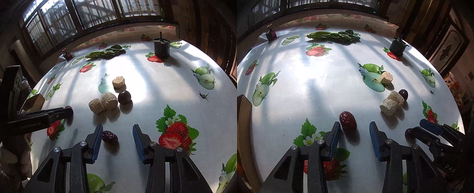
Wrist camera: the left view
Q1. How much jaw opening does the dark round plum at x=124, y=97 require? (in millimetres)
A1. 26 millimetres, roughly.

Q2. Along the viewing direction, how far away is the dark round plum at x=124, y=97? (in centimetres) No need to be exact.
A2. The camera is 16 centimetres from the dark round plum at x=124, y=97.

